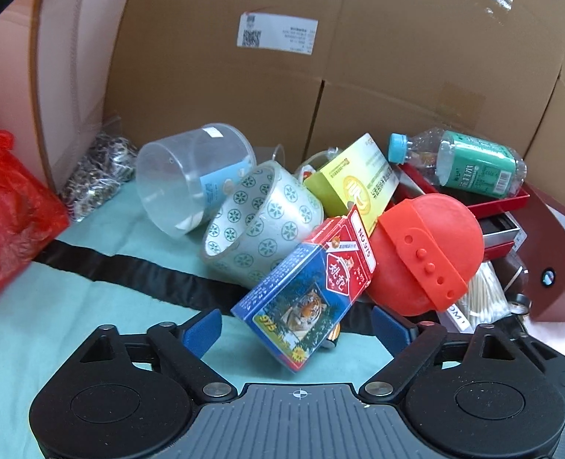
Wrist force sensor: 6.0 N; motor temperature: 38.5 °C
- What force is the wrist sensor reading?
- The wrist force sensor reads 6.0 N.
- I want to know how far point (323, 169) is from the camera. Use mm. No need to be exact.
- Roughly 202 mm from the viewpoint.
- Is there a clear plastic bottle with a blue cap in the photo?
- Yes, a clear plastic bottle with a blue cap is lying on the right side of the pile.
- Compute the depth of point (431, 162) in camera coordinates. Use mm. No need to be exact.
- 240 mm or so.
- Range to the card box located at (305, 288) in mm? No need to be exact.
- It's 156 mm away.
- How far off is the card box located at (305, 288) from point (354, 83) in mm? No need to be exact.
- Around 230 mm.
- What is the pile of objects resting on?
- The objects are resting on a light blue-green surface with a black stripe across it.
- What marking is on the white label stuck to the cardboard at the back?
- The label has a black square code and some small printed text.
